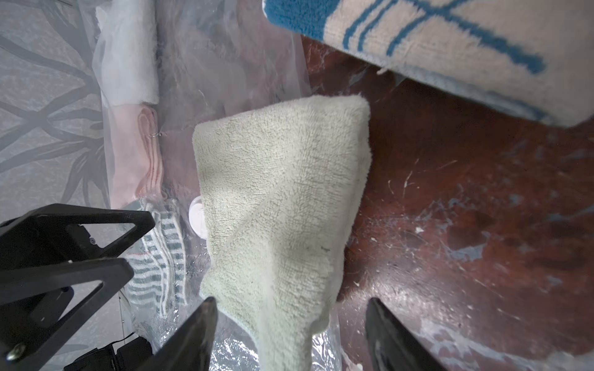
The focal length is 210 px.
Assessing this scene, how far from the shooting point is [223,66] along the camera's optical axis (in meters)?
0.242

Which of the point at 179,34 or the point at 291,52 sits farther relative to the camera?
the point at 179,34

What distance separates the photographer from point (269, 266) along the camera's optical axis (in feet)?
0.449

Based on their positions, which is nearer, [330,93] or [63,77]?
[330,93]

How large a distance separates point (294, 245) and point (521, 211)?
0.121 m

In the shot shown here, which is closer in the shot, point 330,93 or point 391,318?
point 391,318

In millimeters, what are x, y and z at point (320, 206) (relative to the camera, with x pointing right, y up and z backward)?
(18, -11, -127)

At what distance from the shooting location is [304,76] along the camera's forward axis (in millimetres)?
176

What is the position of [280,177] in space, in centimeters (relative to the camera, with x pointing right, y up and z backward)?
(-0.8, 0.6, -15.0)

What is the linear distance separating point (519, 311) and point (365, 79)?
155mm

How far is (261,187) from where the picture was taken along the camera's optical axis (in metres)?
0.169

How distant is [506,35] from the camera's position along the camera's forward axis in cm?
8.0

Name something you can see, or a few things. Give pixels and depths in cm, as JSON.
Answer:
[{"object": "towel", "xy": [282, 179], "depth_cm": 14.7}]

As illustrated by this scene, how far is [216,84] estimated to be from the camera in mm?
254

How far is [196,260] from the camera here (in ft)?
1.061

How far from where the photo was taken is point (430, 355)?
6.3 centimetres

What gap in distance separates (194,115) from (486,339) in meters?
0.352

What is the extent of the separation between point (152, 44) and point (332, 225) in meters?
0.395
